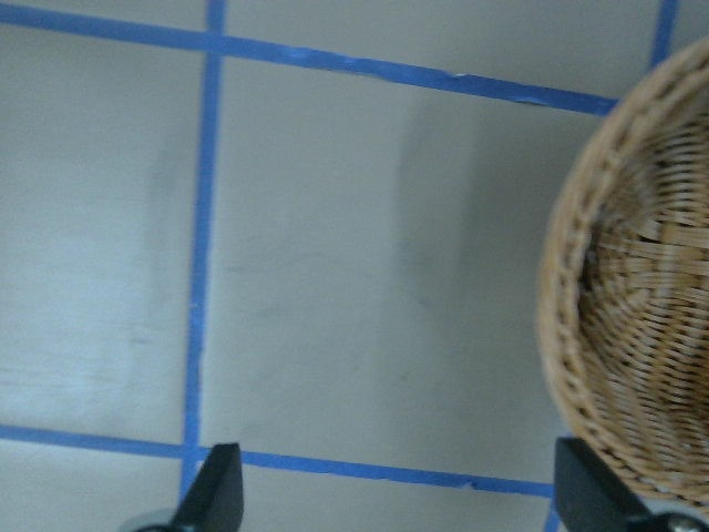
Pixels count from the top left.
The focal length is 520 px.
camera to the surface at (305, 370) distance pls
Options: 30.4 cm | 70.0 cm | 46.1 cm | 106.3 cm
Answer: 30.4 cm
How far into the scene is the surface at (181, 228), counting from the camera?
Options: 40.7 cm | 58.5 cm | 19.6 cm | 28.2 cm
Answer: 28.2 cm
what depth is the surface at (520, 354) at
Options: 30.7 cm | 3.7 cm | 15.2 cm | 7.5 cm
Answer: 30.7 cm
What's the depth to the surface at (367, 311)?
Options: 29.8 cm | 114.2 cm | 223.9 cm | 58.3 cm
Answer: 29.8 cm
Looking at this photo, what's the depth of the surface at (185, 145)?
Options: 27.3 cm | 57.6 cm
Answer: 27.3 cm
I need to know: is the surface at (678, 444) over 20 cm from the camera?
Options: No | Yes
Answer: Yes
